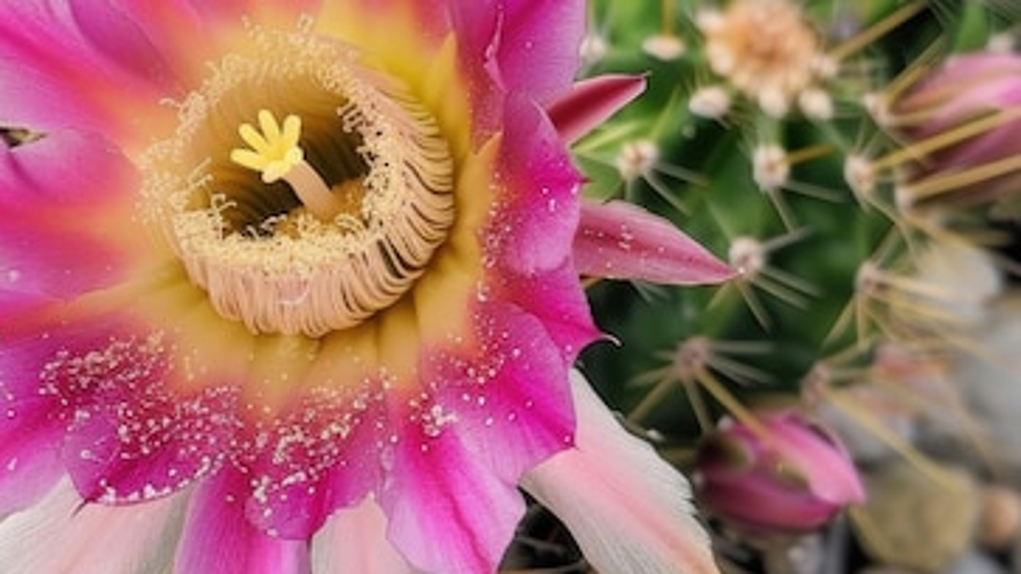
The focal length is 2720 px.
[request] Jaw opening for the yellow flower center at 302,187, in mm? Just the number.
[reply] 26
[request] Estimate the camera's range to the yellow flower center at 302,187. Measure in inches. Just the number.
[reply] 9.5
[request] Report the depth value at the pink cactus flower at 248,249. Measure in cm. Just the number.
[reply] 23.9
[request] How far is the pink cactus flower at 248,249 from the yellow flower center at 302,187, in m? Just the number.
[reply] 0.008
